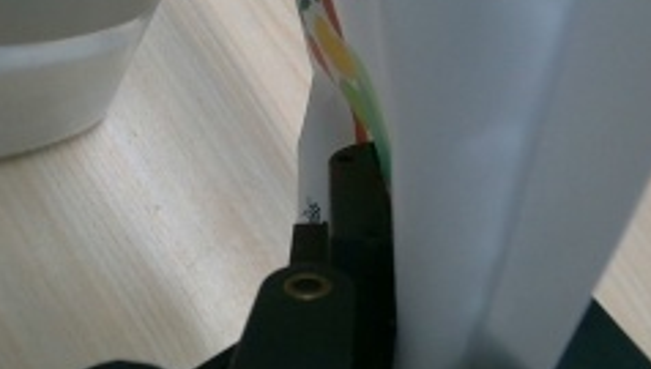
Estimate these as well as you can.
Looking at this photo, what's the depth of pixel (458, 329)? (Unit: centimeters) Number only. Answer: 6.8
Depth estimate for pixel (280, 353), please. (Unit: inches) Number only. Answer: 2.5
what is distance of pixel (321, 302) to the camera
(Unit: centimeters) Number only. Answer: 7.2
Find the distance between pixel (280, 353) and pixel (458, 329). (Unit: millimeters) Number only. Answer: 20
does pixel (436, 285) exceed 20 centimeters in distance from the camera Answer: no
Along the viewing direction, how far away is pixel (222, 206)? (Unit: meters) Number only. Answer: 0.215
